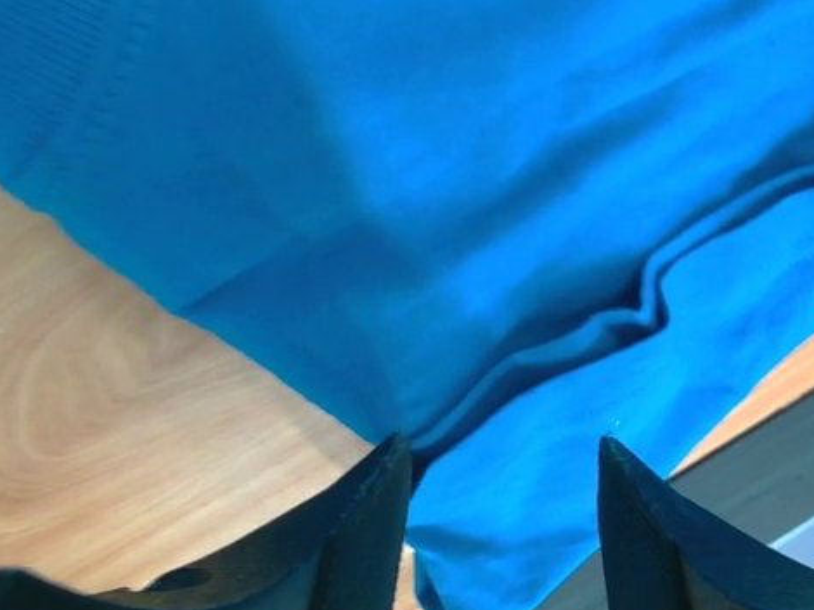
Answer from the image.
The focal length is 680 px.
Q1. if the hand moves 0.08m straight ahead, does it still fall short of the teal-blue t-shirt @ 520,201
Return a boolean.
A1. False

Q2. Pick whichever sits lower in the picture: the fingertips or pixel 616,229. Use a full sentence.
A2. In the picture, the fingertips appear lower than pixel 616,229.

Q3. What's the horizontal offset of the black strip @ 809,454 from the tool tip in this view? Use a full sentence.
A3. To line the gripper up with the black strip @ 809,454, it needs to move 0.140m to the right.

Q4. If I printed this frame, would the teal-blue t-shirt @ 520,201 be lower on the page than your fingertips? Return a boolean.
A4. False.

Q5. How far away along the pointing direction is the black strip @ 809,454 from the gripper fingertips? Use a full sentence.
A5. Along where the gripper points, the separation between its tips and the black strip @ 809,454 is 0.089m.

